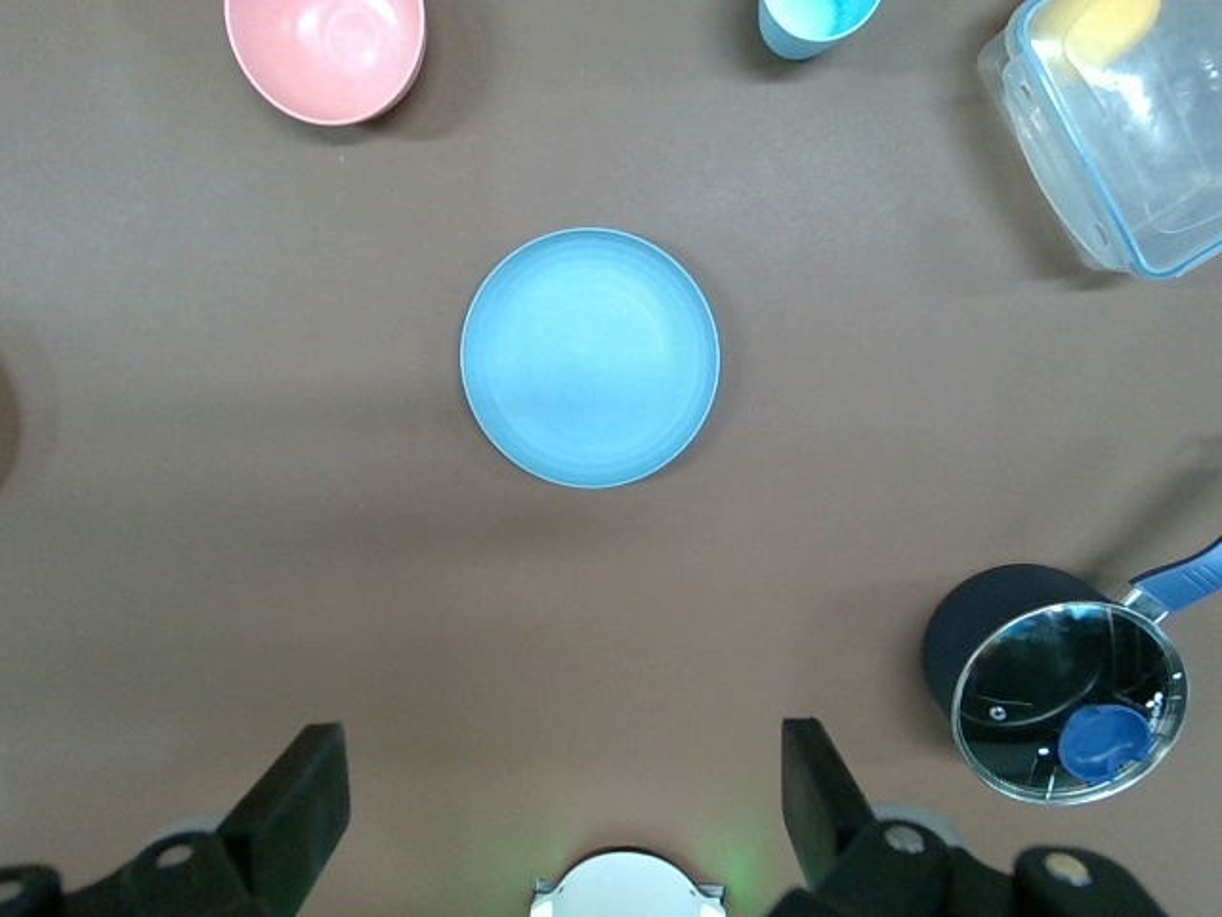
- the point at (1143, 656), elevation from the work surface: 67 millimetres.
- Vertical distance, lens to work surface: 593 millimetres.
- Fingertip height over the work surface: 448 millimetres.
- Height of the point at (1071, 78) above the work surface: 63 millimetres.
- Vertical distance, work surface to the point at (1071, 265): 0 millimetres.
